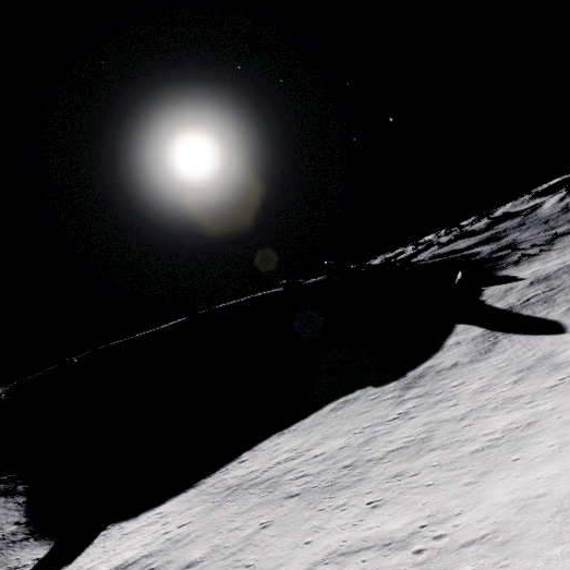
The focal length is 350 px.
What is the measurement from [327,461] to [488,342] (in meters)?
24.1

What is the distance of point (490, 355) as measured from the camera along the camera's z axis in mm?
33886

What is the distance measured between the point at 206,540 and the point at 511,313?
41.3 meters

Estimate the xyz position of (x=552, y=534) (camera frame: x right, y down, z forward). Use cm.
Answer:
(786, 738, 1023)

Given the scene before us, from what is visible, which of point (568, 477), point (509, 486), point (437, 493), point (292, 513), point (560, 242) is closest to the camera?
point (568, 477)

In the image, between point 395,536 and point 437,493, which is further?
point 437,493

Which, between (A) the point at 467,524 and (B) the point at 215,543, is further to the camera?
(B) the point at 215,543

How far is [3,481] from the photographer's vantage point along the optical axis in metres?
49.2

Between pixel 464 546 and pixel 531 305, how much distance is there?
3904 cm

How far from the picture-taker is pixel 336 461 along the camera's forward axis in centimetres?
2412

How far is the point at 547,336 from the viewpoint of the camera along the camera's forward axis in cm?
3178

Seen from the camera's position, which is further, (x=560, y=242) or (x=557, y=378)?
(x=560, y=242)

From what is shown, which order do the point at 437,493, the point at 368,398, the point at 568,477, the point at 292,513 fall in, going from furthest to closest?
the point at 368,398
the point at 292,513
the point at 437,493
the point at 568,477

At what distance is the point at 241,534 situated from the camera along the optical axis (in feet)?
63.4

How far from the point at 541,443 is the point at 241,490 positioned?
2045cm

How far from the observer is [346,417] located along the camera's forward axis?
33.2m

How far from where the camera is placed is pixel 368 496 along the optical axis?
1771cm

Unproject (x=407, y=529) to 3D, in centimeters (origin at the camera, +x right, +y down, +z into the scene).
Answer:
(487, 980, 1387)

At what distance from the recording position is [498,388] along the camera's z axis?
25.5 m

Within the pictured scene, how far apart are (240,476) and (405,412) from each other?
15.4 meters

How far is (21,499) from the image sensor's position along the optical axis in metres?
43.0

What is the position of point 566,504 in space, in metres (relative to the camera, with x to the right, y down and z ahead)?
(9.04, 7.07, 11.17)

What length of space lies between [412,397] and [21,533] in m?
42.2
